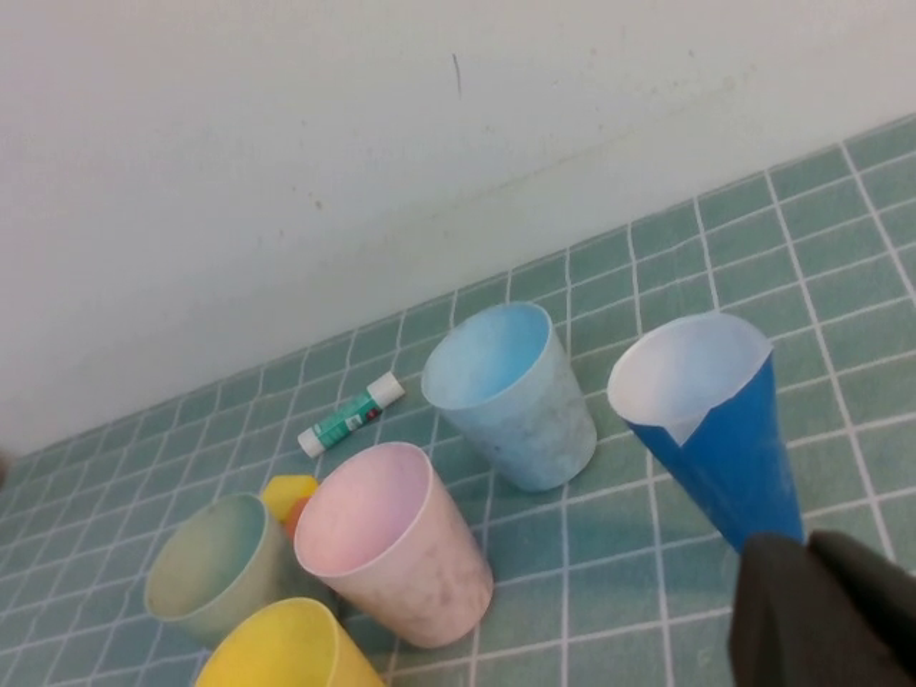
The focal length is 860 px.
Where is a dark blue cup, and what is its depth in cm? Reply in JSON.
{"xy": [716, 428], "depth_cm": 29.9}
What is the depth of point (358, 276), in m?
0.715
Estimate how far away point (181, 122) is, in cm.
63.1
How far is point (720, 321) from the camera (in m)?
0.328
